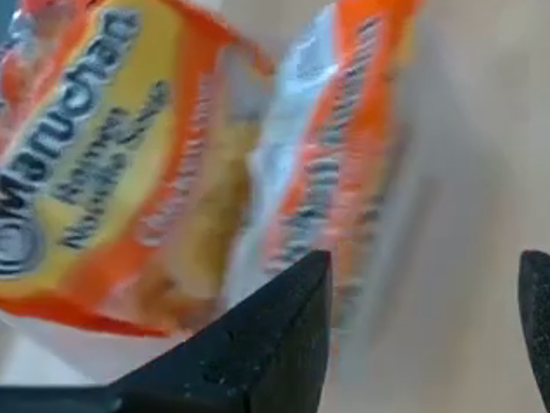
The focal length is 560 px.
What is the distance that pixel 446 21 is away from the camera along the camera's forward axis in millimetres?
249

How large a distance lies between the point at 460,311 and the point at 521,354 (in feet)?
0.089

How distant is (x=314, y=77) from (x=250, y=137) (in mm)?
82

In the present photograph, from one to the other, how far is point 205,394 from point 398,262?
18.0cm

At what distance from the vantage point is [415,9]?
0.152m

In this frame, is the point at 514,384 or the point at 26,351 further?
the point at 26,351

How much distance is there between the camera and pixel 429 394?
207 mm

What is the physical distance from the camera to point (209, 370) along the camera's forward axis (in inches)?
2.56

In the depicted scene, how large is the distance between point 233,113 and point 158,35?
4.2 centimetres

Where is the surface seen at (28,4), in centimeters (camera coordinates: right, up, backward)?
(-9.8, 8.2, -24.2)

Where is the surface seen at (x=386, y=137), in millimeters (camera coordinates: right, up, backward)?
(31, 19, -151)

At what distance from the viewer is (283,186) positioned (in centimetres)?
16.0

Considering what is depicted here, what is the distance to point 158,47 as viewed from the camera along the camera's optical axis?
211 millimetres

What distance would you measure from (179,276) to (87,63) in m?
0.088

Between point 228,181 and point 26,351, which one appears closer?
point 228,181

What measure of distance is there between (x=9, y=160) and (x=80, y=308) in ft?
0.188

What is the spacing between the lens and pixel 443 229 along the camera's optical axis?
0.222 metres

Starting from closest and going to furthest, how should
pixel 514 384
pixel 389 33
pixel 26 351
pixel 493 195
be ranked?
pixel 389 33, pixel 514 384, pixel 493 195, pixel 26 351

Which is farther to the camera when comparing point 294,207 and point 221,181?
point 221,181

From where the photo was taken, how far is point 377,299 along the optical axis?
0.230m

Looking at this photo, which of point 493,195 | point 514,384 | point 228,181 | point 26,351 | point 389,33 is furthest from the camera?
point 26,351

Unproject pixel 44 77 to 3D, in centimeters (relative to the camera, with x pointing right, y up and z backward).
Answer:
(-7.8, 4.5, -20.6)

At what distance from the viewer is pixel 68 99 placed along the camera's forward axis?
20.1 centimetres
